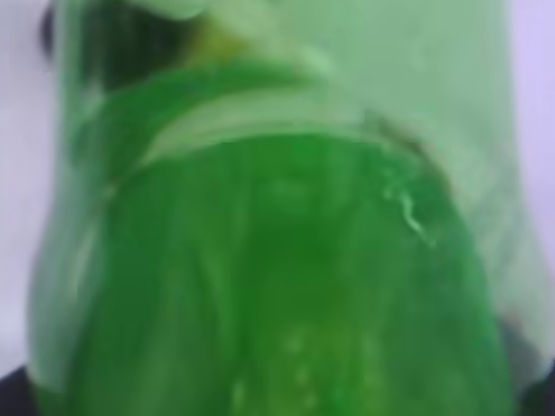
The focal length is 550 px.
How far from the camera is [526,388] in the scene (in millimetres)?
71

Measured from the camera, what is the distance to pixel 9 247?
0.966 feet

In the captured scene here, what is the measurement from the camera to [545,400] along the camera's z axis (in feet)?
0.220

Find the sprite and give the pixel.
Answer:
[283, 265]

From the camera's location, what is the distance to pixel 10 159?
325 millimetres

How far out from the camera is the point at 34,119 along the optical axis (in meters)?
0.351

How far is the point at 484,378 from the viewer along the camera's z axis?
7.4 centimetres

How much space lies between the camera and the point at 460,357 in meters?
0.080
